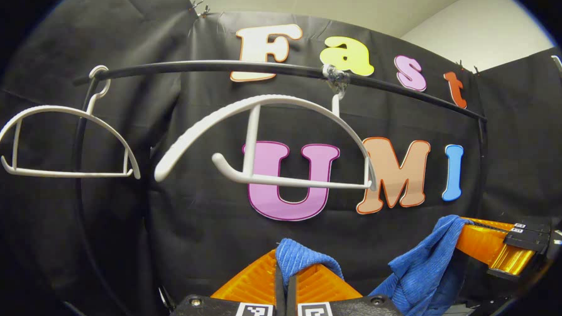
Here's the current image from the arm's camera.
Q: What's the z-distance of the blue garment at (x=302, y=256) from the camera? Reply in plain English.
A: I'd estimate 119 millimetres.
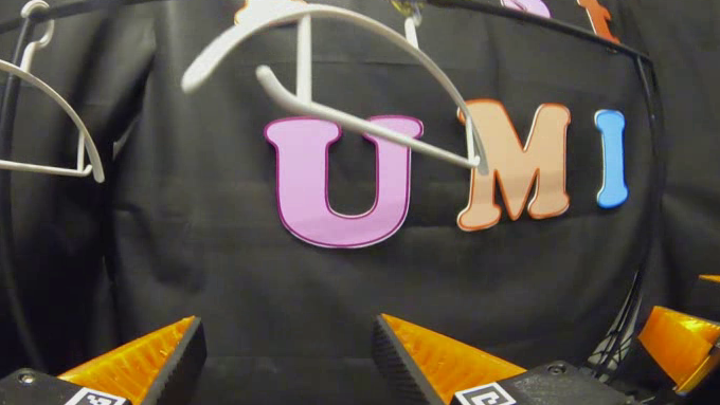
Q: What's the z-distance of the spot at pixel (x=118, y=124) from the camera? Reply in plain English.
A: I'd estimate 504 millimetres.
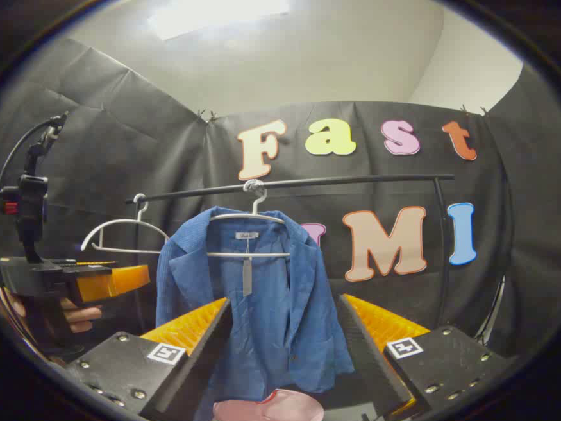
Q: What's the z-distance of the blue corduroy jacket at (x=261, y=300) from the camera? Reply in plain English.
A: I'd estimate 439 millimetres.
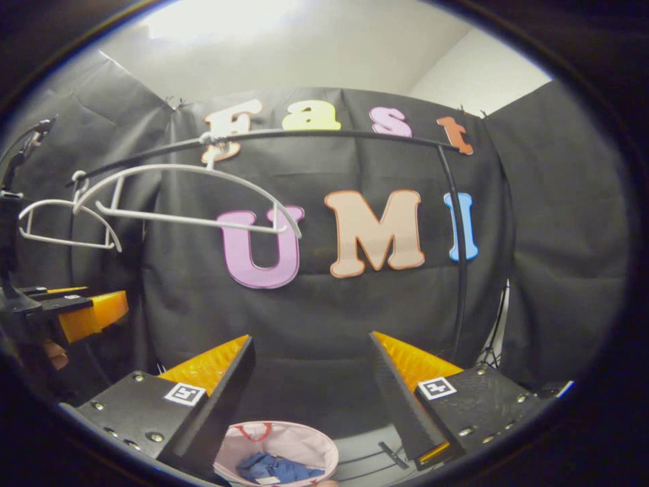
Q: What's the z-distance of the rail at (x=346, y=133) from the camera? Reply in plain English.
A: I'd estimate 360 millimetres.
